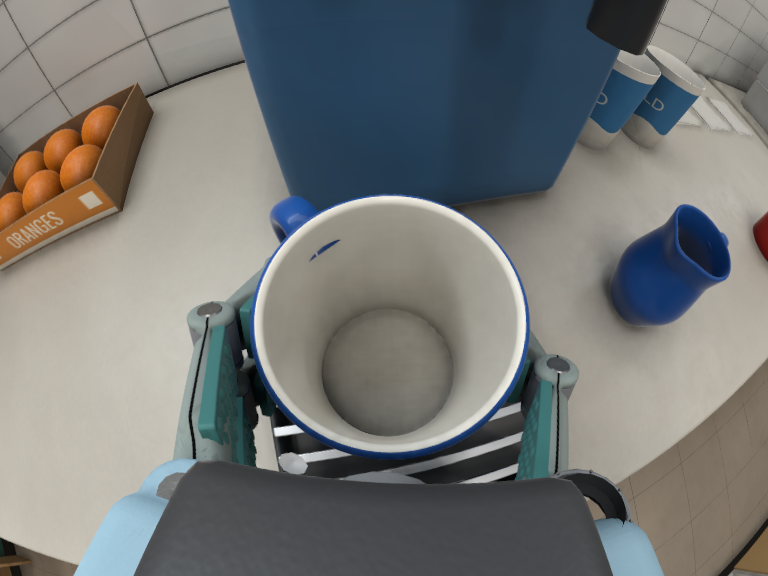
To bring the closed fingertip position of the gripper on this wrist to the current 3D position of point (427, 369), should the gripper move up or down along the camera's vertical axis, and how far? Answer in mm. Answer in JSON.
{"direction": "down", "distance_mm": 28}

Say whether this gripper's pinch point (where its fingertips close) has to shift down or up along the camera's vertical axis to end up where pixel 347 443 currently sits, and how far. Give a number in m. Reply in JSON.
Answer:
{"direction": "down", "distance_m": 0.023}

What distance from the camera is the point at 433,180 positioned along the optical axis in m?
0.244

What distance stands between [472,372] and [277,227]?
10.1 cm

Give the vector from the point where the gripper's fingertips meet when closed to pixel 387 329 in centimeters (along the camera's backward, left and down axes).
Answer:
(-5.0, 0.0, 0.8)

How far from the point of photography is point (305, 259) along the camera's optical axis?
0.112m

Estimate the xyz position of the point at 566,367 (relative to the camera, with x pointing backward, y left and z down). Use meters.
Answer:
(-0.091, -0.055, 0.024)

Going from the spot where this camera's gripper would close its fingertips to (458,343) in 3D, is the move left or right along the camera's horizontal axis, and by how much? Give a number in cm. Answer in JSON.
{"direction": "right", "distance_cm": 3.3}

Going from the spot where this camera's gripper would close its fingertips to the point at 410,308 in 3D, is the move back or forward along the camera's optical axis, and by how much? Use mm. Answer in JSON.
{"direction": "forward", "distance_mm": 48}

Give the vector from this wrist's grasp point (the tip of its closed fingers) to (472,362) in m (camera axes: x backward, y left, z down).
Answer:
(-0.003, -0.034, 0.016)

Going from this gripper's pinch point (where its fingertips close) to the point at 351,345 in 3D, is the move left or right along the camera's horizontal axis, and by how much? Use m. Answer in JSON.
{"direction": "left", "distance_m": 0.019}

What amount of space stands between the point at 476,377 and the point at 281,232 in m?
0.101

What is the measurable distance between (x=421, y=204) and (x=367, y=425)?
11.1 cm

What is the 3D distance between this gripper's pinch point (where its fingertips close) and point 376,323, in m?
0.052

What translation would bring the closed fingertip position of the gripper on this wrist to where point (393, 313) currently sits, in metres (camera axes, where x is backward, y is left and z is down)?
(-0.053, -0.003, -0.001)

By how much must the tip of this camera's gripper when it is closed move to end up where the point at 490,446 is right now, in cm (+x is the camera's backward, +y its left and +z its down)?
(-4.7, -6.0, 7.8)

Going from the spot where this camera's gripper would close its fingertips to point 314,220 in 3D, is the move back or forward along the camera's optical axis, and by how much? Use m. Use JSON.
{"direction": "back", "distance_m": 0.028}

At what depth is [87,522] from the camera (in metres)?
0.166

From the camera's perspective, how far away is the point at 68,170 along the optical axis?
0.253 meters

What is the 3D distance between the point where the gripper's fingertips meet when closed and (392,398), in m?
0.053
